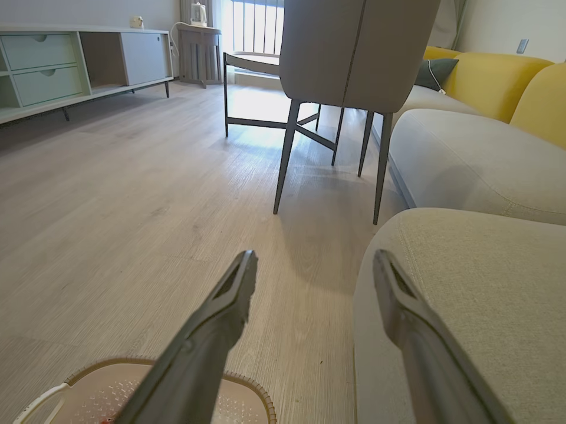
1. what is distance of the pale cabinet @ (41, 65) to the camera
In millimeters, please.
Approx. 1454 mm
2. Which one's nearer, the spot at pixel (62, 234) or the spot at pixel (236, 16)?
The spot at pixel (62, 234)
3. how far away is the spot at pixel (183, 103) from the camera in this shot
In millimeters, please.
Approx. 2491 mm
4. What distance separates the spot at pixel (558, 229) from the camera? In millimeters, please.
Approx. 428 mm
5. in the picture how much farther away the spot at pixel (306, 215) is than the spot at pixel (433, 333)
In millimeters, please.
Approx. 1028 mm
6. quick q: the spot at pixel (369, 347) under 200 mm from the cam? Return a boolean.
False
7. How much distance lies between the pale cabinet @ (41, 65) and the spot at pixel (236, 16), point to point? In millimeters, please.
Approx. 2616 mm
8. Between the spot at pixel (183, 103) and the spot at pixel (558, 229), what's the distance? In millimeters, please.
Approx. 2594 mm
